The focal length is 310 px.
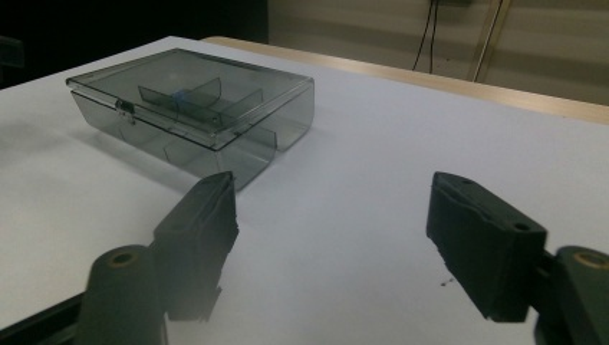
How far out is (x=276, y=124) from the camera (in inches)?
9.67

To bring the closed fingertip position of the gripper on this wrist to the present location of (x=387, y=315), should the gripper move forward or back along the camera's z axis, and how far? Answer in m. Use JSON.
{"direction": "forward", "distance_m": 0.045}

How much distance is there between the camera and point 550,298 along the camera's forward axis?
6.3 centimetres

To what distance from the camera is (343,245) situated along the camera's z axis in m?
0.192

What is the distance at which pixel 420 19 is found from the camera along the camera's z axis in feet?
4.344

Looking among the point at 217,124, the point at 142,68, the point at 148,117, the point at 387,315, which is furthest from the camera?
the point at 142,68

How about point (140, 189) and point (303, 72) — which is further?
point (303, 72)

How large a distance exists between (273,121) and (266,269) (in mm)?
114

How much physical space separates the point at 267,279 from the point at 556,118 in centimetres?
31.5

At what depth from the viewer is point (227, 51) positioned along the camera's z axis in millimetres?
483

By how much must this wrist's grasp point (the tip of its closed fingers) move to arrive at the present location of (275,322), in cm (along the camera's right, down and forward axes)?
(-2.3, 6.8, 4.2)

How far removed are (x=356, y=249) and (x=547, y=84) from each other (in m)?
1.467

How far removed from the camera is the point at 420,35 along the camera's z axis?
135.8cm

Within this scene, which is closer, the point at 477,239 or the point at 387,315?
the point at 477,239

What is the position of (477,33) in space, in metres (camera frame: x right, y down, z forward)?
(0.705, -0.561, 1.259)

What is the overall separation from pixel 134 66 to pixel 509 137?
14.23 inches

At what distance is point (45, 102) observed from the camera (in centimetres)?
36.4

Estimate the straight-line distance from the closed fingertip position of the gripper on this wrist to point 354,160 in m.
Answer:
0.152

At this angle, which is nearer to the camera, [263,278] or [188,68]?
[263,278]

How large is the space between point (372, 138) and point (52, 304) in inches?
9.85

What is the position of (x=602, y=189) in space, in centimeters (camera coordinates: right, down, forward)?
(21.6, 1.2, 22.4)

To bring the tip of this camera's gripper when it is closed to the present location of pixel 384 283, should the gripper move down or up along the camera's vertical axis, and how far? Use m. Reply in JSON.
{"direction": "down", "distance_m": 0.055}

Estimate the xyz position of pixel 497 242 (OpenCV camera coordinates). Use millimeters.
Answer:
(43, 16, 69)

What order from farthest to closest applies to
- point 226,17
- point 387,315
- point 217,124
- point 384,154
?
1. point 226,17
2. point 384,154
3. point 217,124
4. point 387,315

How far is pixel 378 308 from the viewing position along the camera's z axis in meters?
0.160

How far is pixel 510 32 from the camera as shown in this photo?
3.976 feet

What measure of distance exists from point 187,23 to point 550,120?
1.009m
